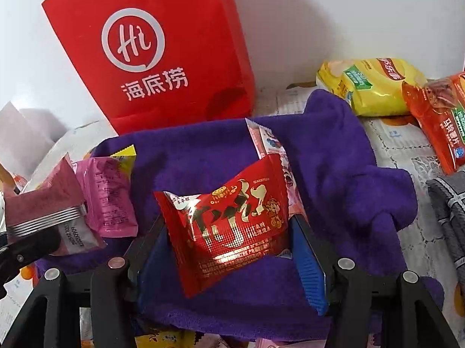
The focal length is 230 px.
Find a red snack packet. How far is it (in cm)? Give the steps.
Location: (231, 222)
Edges: (171, 245), (288, 202)
Apparent size = sqrt((288 - 171)**2 + (245 - 202)**2) = 125 px
Physical size ~ 5.8 cm
Distance = focal length * physical size / apparent size = 230 * 5.8 / 125 = 10.7 cm
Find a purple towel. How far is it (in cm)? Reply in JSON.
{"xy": [340, 166], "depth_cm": 19.3}
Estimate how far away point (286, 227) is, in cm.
10.3
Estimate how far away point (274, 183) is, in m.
0.107
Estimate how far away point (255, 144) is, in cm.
21.2
